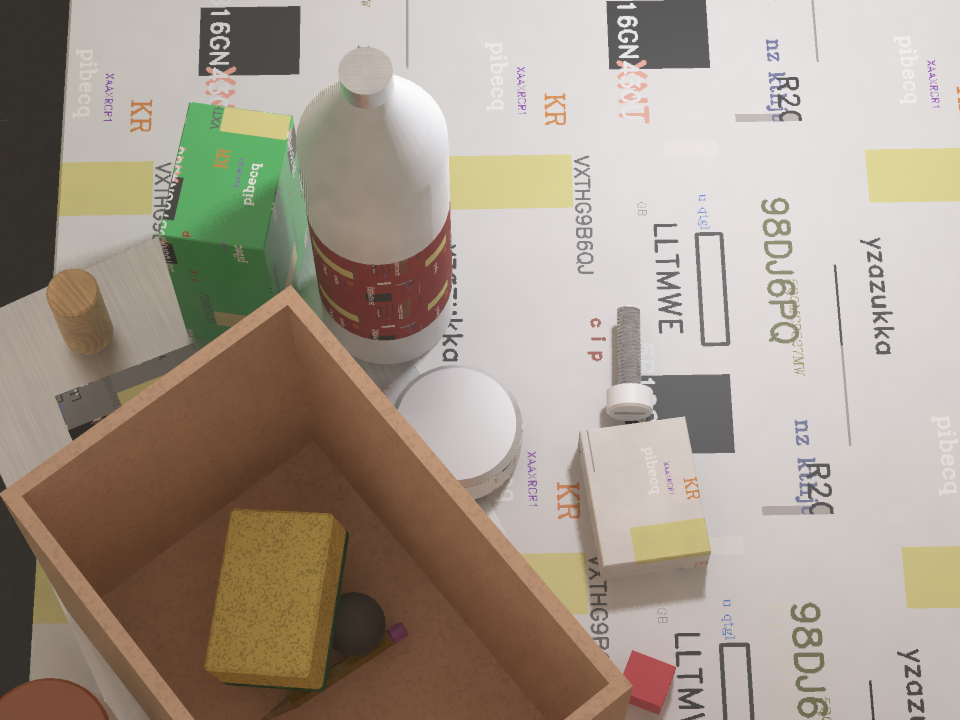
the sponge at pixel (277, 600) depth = 139 centimeters
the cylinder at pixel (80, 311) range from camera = 148 centimeters
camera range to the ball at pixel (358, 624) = 142 centimeters
